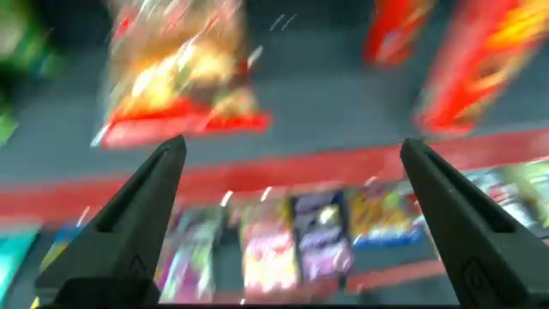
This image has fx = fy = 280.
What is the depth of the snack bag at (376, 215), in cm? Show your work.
Physical size ≈ 14.9 cm
Opposite edges: (350, 216), (410, 214)
Size in pixels = √((410 − 350)² + (216 − 214)²) = 60 px
Distance = focal length × physical size / size in pixels = 280 × 14.9 / 60 = 69.5 cm
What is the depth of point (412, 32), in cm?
38.8
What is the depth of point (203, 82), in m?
0.290
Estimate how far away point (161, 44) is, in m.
0.295
